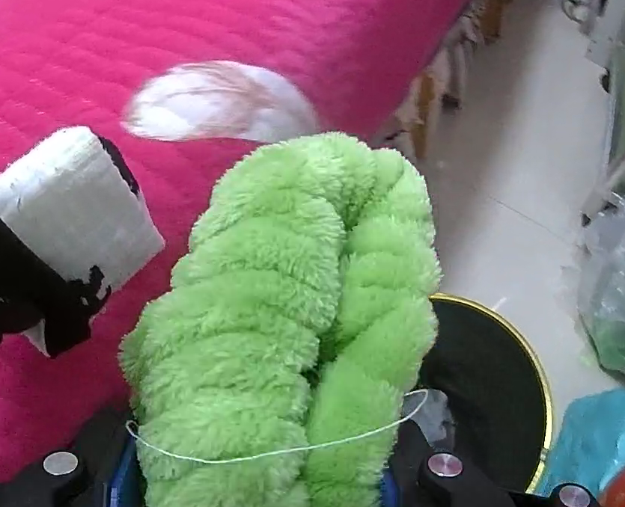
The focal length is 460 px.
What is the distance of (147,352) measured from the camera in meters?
0.086

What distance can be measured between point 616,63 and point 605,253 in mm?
493

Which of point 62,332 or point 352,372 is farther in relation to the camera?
point 62,332

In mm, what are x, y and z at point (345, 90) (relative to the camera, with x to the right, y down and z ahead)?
(26, -117, 319)

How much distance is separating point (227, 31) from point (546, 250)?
26.20 inches

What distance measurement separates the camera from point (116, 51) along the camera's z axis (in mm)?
248

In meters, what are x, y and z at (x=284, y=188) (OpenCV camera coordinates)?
(-0.006, -0.014, 0.096)

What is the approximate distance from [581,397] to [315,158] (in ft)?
2.348

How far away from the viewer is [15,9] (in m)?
0.294

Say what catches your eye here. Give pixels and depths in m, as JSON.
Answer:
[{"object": "bin", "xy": [535, 375], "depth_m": 0.392}, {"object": "fluffy green sock", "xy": [290, 372], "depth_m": 0.086}]

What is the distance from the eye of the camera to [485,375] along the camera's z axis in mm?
493

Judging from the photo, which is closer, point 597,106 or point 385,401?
point 385,401

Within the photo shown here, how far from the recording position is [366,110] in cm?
39.2

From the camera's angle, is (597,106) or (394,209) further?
(597,106)

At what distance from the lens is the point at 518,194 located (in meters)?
0.769

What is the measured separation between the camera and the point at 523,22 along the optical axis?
0.990 metres

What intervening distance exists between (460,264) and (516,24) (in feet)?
2.357

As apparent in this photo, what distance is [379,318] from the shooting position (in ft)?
0.306
